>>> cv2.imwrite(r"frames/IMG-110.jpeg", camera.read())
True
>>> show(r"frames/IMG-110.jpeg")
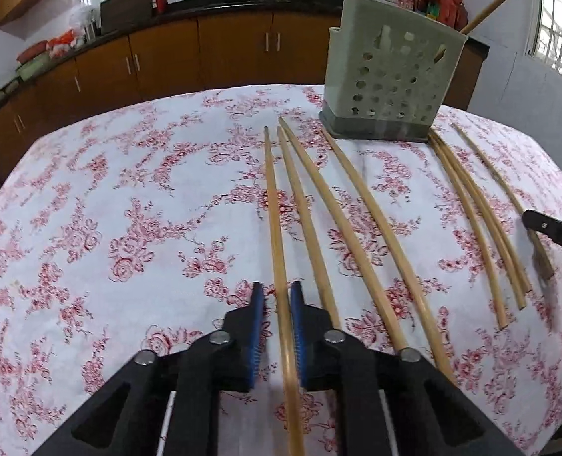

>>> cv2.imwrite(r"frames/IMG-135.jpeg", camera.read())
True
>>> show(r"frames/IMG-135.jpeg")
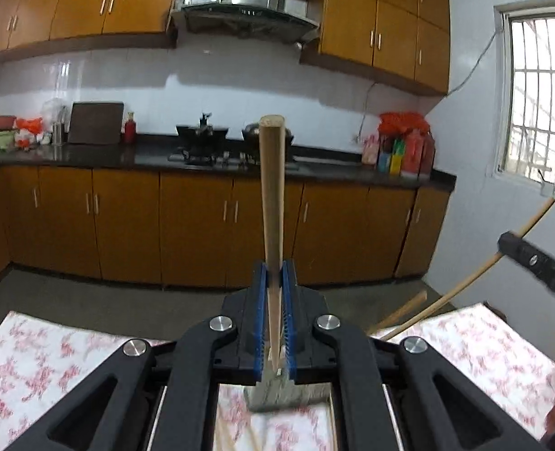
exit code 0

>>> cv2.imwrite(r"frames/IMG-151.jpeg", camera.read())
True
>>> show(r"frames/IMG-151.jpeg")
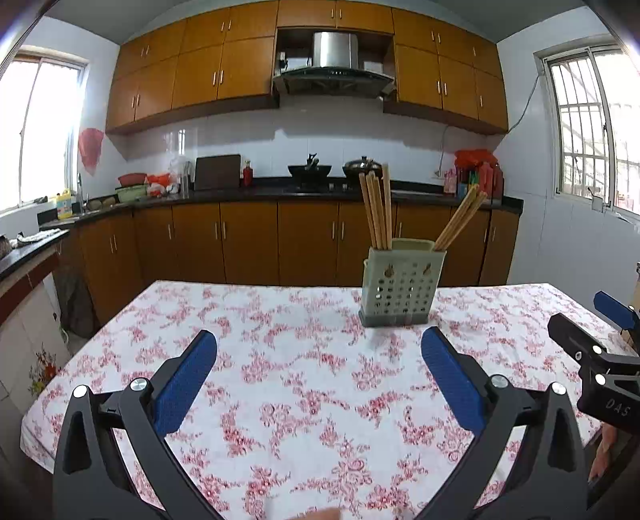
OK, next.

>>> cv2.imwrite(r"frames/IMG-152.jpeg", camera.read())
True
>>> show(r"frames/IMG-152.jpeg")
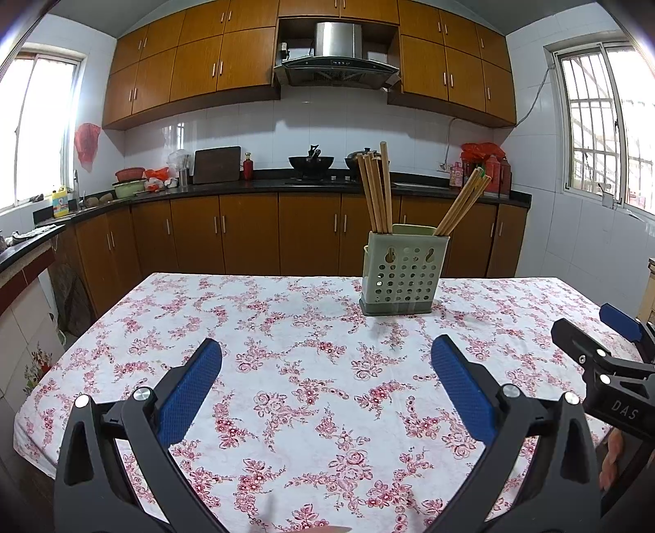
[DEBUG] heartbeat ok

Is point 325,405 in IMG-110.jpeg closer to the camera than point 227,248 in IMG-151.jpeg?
yes
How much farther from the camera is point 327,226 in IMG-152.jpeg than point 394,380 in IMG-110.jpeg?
1478 millimeters
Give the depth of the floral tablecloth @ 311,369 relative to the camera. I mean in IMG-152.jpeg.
295 millimeters
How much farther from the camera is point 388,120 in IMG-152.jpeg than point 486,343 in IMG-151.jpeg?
1456 millimeters
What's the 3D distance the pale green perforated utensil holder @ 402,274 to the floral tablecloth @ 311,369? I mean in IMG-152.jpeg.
205 millimeters
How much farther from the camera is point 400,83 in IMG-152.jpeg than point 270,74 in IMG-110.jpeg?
232 millimeters
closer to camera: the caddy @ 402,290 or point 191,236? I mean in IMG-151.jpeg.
the caddy @ 402,290
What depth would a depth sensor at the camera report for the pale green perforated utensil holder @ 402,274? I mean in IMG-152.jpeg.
391 millimeters
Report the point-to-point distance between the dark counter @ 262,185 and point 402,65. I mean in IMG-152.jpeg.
1338 millimeters
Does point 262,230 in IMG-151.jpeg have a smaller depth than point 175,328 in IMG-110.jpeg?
no
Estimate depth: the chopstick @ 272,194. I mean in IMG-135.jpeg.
91 millimeters
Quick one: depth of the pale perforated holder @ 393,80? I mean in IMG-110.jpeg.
180 millimeters
